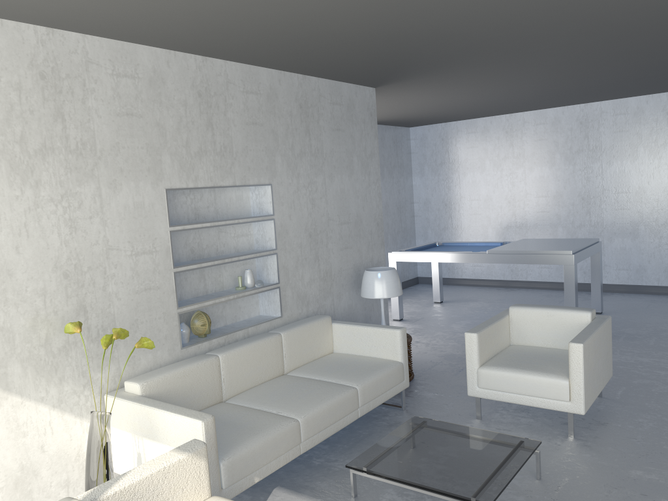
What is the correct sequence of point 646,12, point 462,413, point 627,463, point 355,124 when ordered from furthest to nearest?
1. point 355,124
2. point 462,413
3. point 646,12
4. point 627,463

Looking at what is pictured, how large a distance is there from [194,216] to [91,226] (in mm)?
900

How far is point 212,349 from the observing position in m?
3.76

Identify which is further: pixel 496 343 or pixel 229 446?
pixel 496 343

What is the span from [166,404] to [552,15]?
300 centimetres

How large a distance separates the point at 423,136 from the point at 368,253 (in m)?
4.33

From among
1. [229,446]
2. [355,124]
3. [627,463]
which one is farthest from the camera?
[355,124]

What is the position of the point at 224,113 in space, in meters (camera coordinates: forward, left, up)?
(3.83, 0.72, 0.91)

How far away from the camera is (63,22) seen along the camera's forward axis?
2829mm

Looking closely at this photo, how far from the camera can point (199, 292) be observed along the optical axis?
395 cm

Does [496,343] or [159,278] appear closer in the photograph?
[159,278]

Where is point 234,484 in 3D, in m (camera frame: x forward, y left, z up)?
(2.80, 0.48, -1.13)

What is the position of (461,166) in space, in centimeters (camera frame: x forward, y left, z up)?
(870, -192, 127)

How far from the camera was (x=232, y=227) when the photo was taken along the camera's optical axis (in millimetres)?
4187

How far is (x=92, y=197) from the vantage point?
3086 mm

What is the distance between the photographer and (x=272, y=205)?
421 centimetres

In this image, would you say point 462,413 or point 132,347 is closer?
point 132,347

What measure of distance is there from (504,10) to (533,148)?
5.25m

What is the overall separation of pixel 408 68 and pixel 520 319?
2100mm

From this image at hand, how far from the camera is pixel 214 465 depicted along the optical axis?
2689 millimetres

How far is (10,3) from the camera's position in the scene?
2.52m

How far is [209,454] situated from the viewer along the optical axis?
2667 millimetres

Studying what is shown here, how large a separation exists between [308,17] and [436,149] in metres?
6.14
